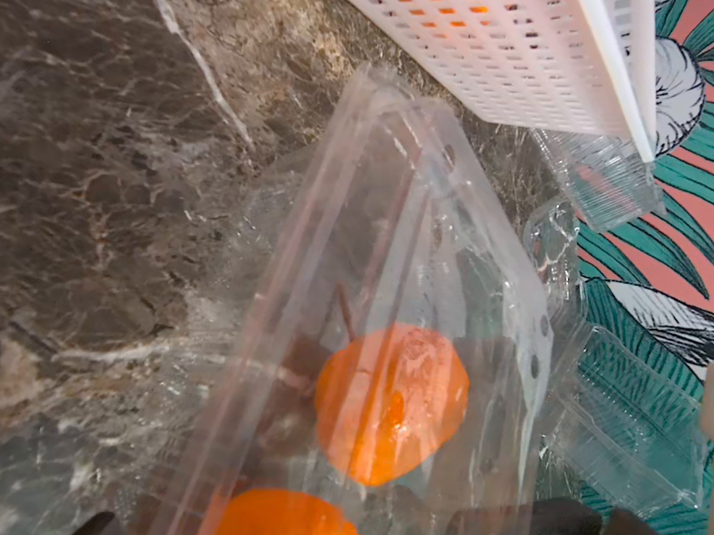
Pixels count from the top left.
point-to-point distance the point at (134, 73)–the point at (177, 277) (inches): 2.2
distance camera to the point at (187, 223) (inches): 6.0
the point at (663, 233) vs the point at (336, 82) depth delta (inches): 15.5
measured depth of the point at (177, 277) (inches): 5.9
